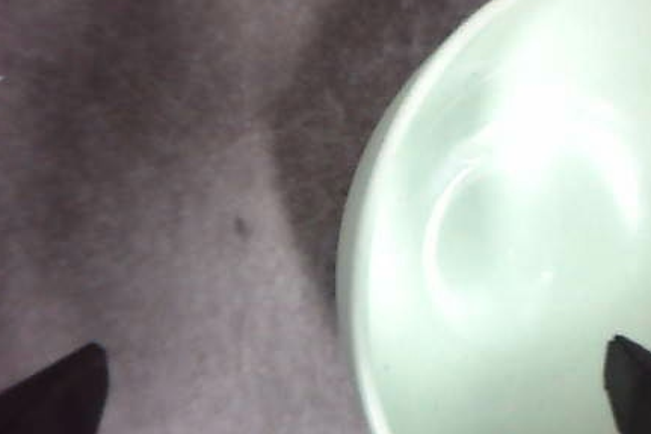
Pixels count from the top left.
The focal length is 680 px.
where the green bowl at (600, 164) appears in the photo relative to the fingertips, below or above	above
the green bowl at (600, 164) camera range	20.1 cm
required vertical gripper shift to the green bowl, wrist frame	up: 0.9 cm
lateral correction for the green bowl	right
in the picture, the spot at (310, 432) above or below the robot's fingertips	below
